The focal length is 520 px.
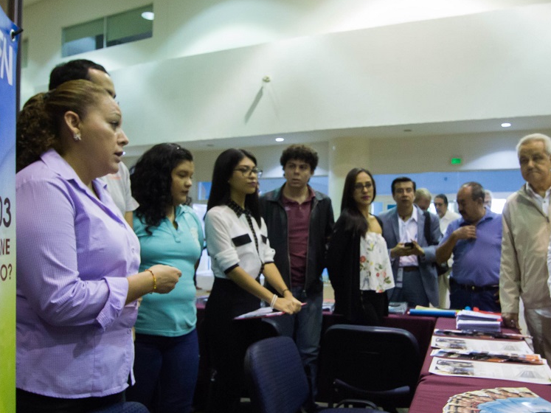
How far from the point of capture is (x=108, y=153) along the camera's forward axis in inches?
55.5

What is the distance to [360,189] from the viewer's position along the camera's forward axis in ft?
9.71

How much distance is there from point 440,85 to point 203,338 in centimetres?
376

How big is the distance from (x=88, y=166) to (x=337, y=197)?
5.43 m

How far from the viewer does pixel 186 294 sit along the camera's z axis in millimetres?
2088

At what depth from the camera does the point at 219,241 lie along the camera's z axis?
2.46m

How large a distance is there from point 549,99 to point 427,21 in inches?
62.1

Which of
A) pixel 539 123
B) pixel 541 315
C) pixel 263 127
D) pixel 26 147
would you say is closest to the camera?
pixel 26 147

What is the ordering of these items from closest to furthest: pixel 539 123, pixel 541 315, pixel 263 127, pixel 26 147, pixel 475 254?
pixel 26 147
pixel 541 315
pixel 475 254
pixel 539 123
pixel 263 127

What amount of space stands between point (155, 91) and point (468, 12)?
441 centimetres

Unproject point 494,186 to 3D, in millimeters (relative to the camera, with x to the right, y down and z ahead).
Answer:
(2903, -265, 6491)

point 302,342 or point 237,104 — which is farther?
point 237,104

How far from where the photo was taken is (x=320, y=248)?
9.98ft

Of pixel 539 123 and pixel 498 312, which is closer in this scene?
pixel 498 312

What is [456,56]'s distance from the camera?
5.33 metres

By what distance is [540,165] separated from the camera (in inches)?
98.8

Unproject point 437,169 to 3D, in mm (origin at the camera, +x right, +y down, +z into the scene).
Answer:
(2137, -490, 6534)

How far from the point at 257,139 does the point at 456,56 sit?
9.34 feet

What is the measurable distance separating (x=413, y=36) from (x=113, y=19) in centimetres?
508

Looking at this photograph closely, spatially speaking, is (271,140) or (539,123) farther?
(271,140)

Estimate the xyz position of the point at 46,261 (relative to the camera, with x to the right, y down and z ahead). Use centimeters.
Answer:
(-48, 11, 121)

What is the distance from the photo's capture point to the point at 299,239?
304cm

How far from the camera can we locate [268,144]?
750cm
